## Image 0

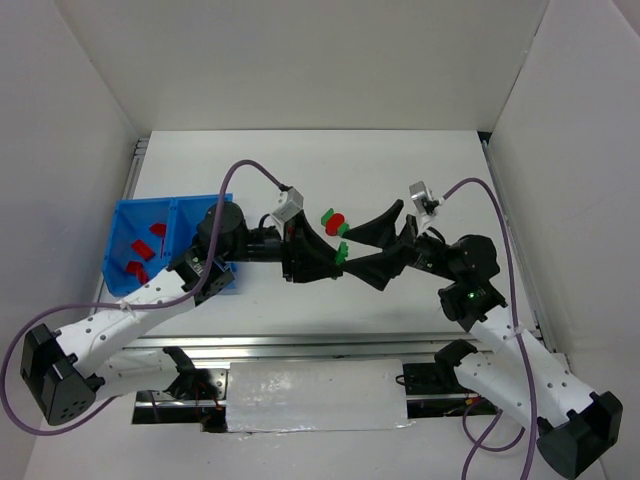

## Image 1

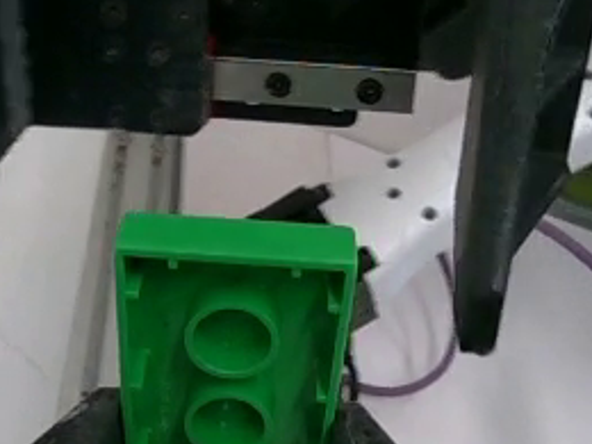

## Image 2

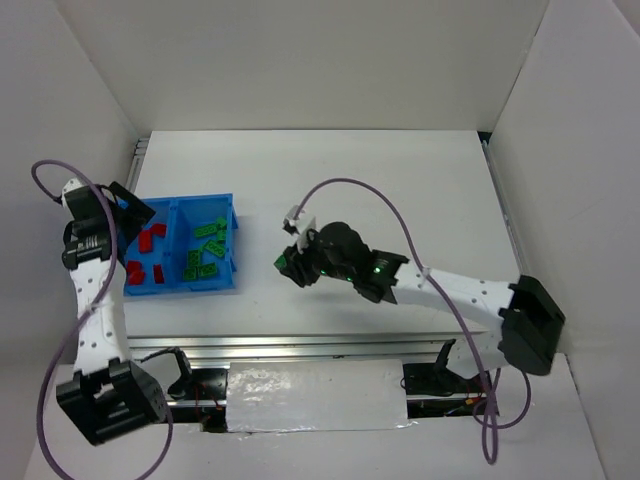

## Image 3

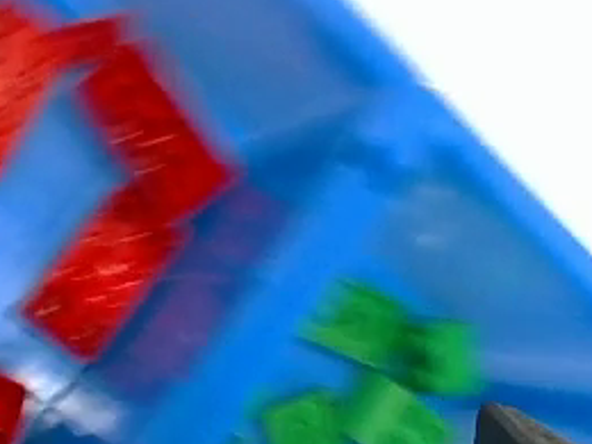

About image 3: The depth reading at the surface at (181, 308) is 29.8 cm.
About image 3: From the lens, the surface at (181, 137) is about 35.2 cm away.
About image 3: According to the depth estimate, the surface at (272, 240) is 27.7 cm from the camera.
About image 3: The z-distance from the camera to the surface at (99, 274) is 33.4 cm.
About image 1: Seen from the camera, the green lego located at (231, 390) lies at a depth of 12.6 cm.
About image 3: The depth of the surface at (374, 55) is 28.9 cm.
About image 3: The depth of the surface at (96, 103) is 34.3 cm.
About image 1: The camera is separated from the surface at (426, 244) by 47.5 cm.
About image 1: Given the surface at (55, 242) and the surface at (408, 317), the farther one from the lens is the surface at (408, 317).
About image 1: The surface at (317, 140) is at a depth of 80.5 cm.
